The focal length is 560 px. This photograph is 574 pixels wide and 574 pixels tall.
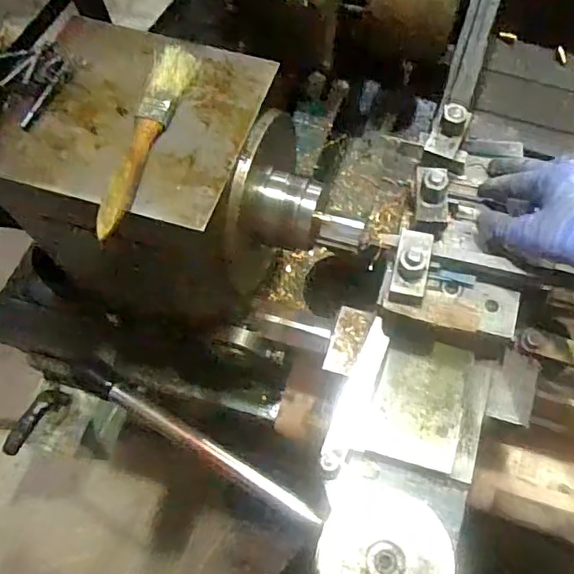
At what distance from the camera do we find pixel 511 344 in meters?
0.47

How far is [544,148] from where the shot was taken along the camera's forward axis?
67.6 cm

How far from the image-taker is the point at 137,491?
1.26m

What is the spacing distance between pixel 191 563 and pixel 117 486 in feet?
0.76

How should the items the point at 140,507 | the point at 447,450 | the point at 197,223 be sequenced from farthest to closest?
1. the point at 140,507
2. the point at 447,450
3. the point at 197,223

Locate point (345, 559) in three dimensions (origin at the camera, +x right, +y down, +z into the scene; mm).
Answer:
(44, 196, 393)

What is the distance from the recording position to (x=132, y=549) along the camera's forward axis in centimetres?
123.0

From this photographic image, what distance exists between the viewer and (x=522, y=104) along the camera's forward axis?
72.2cm

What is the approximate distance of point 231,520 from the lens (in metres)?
1.25

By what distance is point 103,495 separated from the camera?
124.6 cm

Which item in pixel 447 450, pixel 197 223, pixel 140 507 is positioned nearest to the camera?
pixel 197 223

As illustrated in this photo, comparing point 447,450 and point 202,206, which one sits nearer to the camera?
point 202,206

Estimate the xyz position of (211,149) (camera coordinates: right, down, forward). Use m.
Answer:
(-0.050, -0.095, 0.393)

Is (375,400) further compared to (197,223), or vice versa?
(375,400)

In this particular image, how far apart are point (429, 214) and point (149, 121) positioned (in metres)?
0.22

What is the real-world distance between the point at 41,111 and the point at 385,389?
12.92 inches

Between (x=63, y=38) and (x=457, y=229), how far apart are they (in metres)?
0.34

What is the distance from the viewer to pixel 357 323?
0.49 meters

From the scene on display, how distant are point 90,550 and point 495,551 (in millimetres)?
967

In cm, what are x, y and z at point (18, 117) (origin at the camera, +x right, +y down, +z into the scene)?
(-18.3, -11.7, 40.9)

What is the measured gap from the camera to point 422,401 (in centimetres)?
44.3

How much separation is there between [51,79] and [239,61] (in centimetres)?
13.3

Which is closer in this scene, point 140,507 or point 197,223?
point 197,223
